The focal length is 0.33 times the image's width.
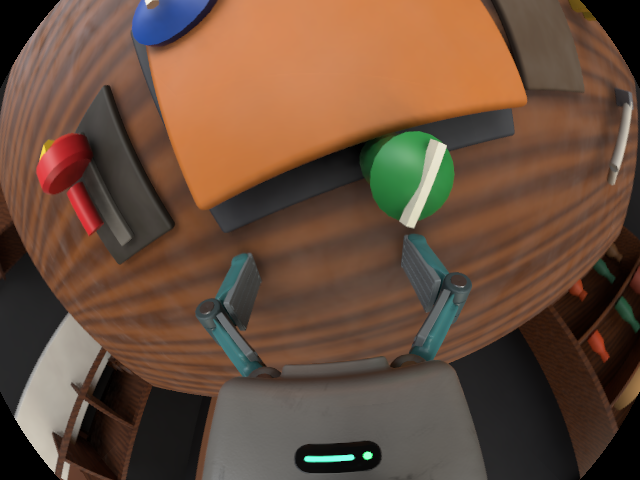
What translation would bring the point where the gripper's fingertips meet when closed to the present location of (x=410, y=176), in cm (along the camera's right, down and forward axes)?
(2.1, -3.1, -7.9)

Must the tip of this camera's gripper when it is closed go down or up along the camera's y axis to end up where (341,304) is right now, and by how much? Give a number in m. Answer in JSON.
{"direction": "down", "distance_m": 0.038}

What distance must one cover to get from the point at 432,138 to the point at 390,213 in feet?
0.10

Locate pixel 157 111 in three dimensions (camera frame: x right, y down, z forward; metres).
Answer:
(-0.095, -0.075, 0.083)

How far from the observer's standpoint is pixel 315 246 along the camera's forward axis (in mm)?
132

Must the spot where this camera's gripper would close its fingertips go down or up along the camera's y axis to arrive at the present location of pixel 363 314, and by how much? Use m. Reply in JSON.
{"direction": "down", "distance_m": 0.050}

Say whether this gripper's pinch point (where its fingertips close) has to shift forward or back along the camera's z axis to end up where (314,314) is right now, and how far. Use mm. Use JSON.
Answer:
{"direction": "forward", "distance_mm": 31}

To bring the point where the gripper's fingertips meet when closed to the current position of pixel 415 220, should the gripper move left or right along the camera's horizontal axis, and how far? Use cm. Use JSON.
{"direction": "right", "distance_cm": 2.4}

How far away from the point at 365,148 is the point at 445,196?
0.127ft

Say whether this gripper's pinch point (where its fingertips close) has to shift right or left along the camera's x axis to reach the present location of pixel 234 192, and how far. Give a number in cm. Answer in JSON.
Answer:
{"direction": "left", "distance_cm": 4.1}

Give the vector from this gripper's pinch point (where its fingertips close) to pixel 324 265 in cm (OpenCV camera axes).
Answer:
(-0.3, 0.5, 0.4)

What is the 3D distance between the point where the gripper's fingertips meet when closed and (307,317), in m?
0.06

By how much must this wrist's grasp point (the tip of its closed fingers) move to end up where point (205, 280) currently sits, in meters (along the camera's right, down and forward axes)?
(-0.095, 0.019, 0.012)

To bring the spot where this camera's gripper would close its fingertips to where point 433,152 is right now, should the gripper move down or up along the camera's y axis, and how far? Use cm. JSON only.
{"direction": "up", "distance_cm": 3.7}

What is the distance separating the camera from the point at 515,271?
0.15 metres

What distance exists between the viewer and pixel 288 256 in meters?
0.14

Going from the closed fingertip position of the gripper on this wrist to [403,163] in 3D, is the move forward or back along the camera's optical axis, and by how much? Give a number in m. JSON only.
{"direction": "back", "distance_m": 0.080}

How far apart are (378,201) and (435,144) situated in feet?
0.09

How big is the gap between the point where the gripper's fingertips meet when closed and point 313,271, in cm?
1.5

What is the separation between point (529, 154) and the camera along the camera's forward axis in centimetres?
9.3
